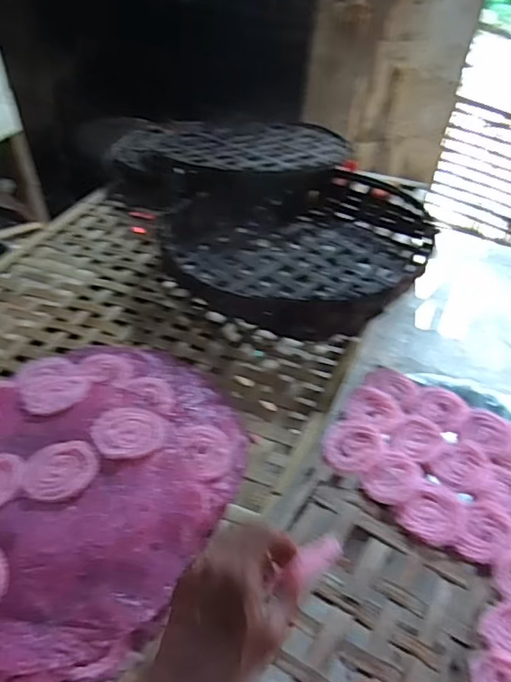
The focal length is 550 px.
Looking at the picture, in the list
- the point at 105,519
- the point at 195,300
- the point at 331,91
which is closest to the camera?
the point at 105,519

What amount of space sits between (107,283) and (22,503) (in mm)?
412

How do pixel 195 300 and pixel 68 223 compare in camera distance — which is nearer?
pixel 195 300

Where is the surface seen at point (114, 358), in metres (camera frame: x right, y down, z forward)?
(-0.191, 0.025, 0.745)

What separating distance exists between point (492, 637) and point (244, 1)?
2392mm

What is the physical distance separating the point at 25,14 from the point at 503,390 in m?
2.31

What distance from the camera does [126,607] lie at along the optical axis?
50.6cm

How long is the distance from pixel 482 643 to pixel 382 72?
1.88m

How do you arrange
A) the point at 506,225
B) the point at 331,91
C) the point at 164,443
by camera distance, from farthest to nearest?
the point at 506,225 > the point at 331,91 > the point at 164,443

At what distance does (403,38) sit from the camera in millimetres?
1956

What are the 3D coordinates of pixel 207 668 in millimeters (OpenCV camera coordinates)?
(-32, 218, 357)

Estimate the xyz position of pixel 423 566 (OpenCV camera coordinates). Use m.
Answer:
(0.175, 0.235, 0.562)

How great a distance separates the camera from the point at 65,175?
7.107ft

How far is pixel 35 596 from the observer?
0.50 metres

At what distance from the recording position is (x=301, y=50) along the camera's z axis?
7.354ft

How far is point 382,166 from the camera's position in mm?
2188

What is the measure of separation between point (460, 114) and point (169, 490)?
2.27 m

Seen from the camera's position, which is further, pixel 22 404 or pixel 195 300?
pixel 195 300

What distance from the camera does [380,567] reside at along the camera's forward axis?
556 millimetres

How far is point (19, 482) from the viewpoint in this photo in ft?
1.88

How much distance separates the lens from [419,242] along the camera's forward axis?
3.191 feet

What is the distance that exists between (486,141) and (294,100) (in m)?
0.83

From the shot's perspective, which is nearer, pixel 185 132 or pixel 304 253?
pixel 304 253
